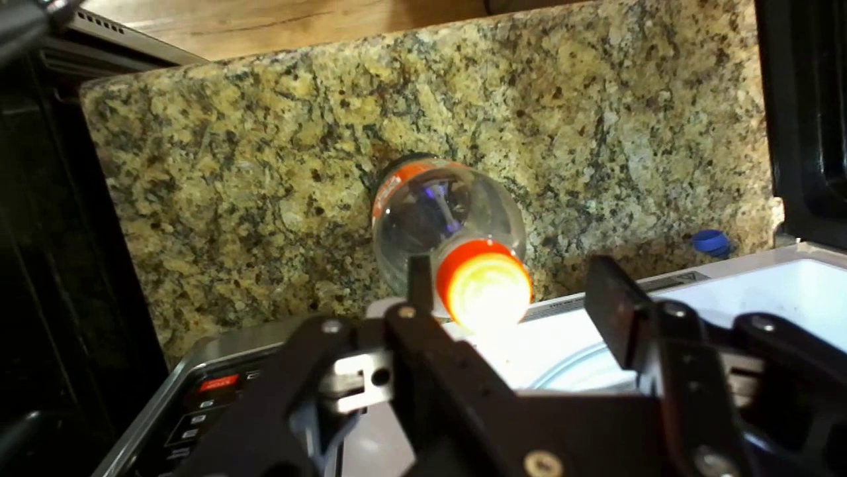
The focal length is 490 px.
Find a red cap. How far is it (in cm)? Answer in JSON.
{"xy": [484, 285], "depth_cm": 15.7}
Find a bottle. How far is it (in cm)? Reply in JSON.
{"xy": [445, 212], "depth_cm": 20.7}
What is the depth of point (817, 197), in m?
0.350
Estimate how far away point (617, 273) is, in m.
0.150
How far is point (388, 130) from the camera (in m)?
0.357
